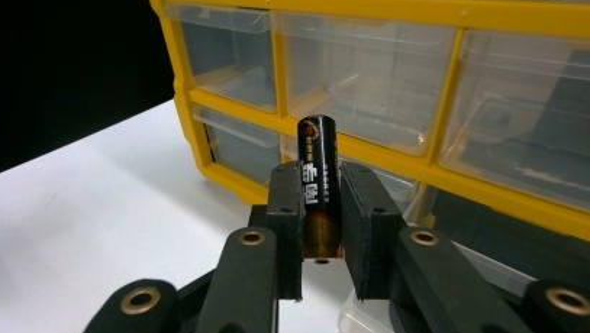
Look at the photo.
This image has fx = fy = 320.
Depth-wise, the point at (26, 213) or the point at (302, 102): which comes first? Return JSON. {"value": "point at (302, 102)"}
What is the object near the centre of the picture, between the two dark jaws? It is a cylindrical battery.
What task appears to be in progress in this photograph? A gripper appears to be handling a battery in front of a drawer organiser, possibly to put it away.
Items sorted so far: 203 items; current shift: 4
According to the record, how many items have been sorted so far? According to the record, 203 items have been sorted so far.
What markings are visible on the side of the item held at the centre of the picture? White characters are printed on its dark casing.
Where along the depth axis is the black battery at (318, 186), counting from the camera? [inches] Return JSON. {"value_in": 3.5}
